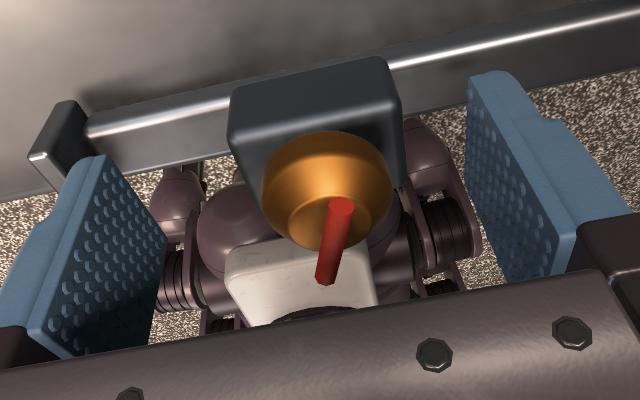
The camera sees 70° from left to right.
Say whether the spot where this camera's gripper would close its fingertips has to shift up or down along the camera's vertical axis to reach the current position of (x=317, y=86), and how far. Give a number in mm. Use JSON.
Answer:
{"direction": "up", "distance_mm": 24}

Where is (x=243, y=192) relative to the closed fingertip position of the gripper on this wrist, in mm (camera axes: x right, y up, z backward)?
(-100, 1, -506)

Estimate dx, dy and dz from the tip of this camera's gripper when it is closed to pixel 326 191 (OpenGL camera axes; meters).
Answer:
(0.008, -0.007, 0.020)

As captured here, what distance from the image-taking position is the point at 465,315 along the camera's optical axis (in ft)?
0.209

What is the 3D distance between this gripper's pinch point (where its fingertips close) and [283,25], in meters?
0.052

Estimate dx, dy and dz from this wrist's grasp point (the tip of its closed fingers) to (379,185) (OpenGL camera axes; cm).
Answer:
(2.1, -0.5, 1.4)

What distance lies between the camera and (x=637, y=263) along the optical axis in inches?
2.73

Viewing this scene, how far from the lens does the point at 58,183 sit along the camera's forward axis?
14.6 centimetres

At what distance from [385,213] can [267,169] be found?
34 millimetres

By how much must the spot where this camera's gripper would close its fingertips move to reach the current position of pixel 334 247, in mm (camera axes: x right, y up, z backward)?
(10, -21, 20)

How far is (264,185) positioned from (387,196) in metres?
0.032

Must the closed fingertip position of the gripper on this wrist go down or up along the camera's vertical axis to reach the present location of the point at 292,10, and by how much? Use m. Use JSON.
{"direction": "up", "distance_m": 0.052}

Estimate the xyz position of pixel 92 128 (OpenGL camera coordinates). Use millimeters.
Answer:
(-76, 24, -154)

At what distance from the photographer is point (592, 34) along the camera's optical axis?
0.463 feet

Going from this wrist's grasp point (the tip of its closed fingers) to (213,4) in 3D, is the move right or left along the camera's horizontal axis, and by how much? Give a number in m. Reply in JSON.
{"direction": "left", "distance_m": 0.027}

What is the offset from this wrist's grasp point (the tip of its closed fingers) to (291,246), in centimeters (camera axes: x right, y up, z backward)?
(-2.9, -6.7, -43.6)

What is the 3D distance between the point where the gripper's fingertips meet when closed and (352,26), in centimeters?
5.6

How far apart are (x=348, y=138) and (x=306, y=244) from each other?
0.099 ft

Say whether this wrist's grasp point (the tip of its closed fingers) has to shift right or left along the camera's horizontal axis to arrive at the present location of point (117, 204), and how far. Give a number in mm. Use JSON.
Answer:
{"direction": "left", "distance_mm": 47}

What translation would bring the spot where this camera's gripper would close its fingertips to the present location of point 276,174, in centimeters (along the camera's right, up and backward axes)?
(-0.5, -0.3, 1.6)
